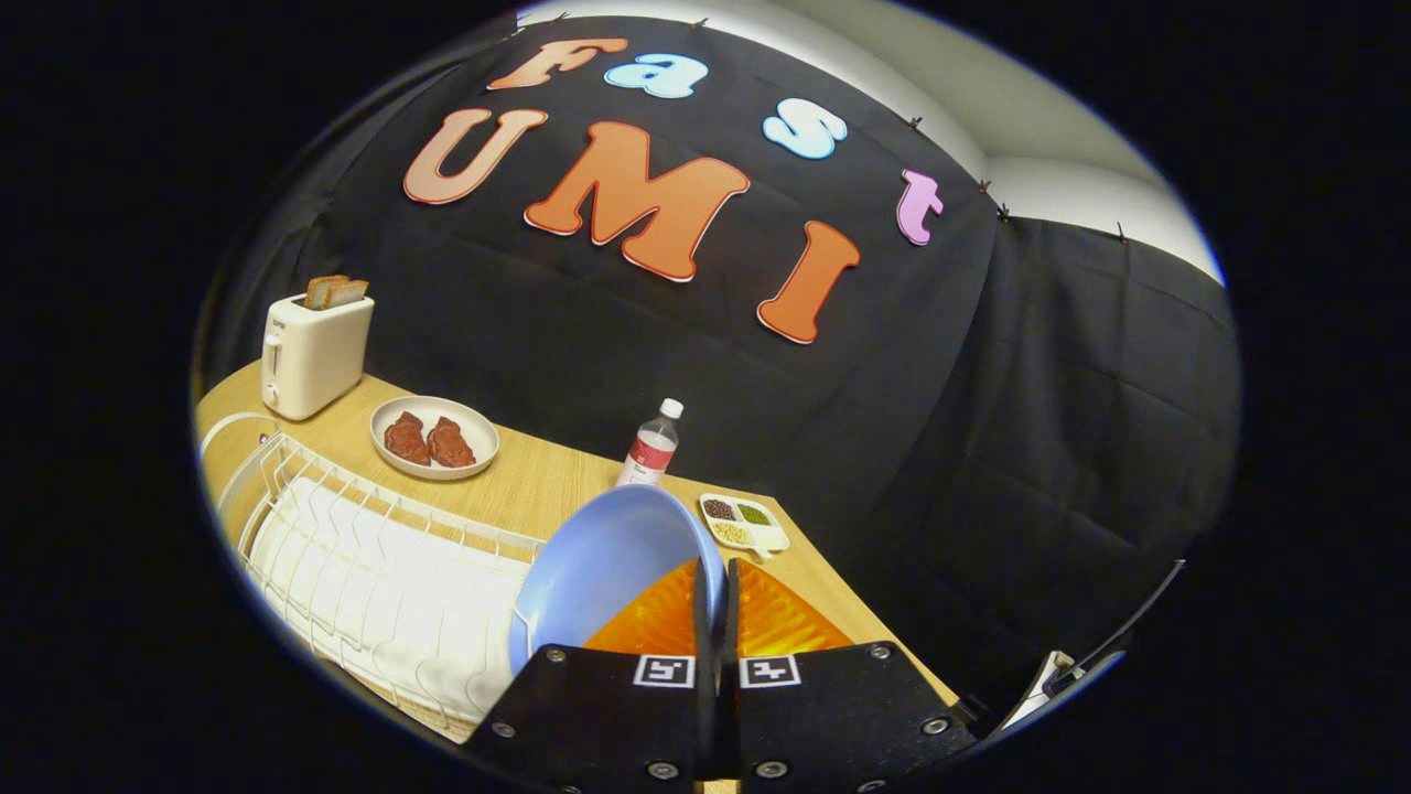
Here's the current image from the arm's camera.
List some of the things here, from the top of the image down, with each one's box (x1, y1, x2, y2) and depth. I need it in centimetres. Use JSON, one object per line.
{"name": "orange letter", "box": [525, 121, 750, 282], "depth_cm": 56.3}
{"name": "pink letter", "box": [897, 170, 944, 245], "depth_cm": 67.2}
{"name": "orange letter", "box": [757, 221, 860, 344], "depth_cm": 70.0}
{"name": "white divided plate", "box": [369, 396, 499, 481], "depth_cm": 48.4}
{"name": "clear plastic bottle", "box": [615, 398, 682, 485], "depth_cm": 47.2}
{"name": "brown meat piece", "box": [428, 417, 476, 468], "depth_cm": 39.9}
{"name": "white divided plate", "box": [699, 493, 790, 552], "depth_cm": 55.7}

